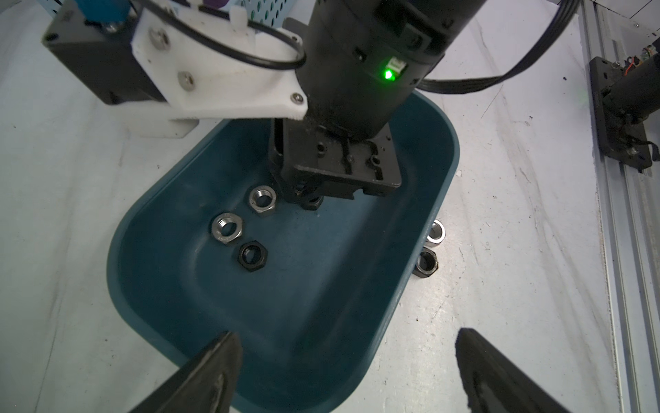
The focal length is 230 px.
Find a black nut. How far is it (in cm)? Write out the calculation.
Position in the image: (253, 253)
Edges: (242, 245), (263, 266)
Size in pixels = √((263 − 242)² + (266 − 245)²) = 30 px
Actual size ≈ 2.4 cm
Depth = focal length × actual size / size in pixels = 230 × 2.4 / 30 = 18.4 cm
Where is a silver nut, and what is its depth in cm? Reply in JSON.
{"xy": [221, 225], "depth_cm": 19.4}
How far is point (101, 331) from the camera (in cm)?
16.1
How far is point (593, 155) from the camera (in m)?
0.32
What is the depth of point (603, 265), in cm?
25.8
